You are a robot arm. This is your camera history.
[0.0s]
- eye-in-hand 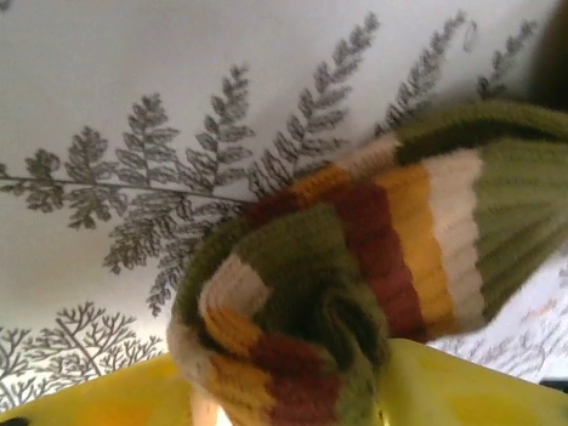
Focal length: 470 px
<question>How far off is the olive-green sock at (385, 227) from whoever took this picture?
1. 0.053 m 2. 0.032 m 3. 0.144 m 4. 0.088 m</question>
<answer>4.</answer>
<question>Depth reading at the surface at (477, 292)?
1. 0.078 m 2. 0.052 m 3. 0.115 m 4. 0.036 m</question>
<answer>3.</answer>
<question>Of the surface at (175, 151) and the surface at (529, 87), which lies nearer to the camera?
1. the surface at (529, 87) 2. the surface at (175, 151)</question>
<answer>2.</answer>
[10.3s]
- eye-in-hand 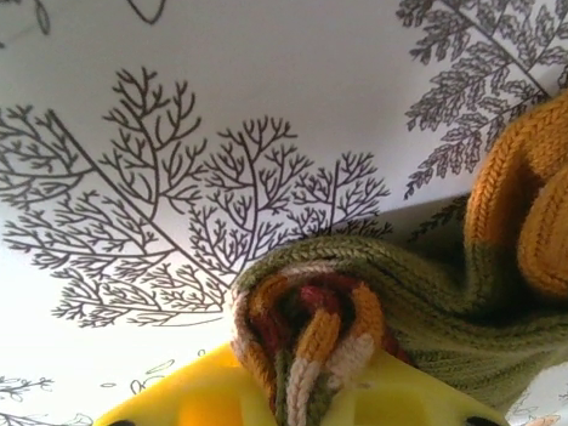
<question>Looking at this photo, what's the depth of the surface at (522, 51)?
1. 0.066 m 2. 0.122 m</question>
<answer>1.</answer>
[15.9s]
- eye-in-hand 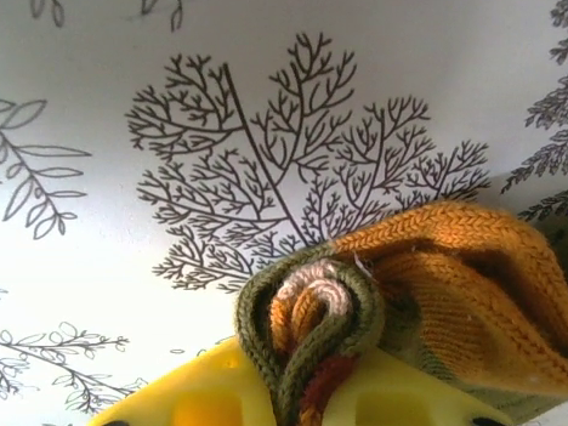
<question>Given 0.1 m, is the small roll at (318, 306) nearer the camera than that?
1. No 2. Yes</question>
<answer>2.</answer>
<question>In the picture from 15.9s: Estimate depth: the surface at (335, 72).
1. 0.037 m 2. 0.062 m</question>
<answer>2.</answer>
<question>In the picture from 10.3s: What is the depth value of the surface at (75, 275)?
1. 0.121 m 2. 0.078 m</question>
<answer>2.</answer>
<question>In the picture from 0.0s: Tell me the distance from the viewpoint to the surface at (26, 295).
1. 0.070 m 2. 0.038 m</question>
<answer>1.</answer>
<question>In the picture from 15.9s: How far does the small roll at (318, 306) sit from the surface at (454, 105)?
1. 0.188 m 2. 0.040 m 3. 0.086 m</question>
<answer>2.</answer>
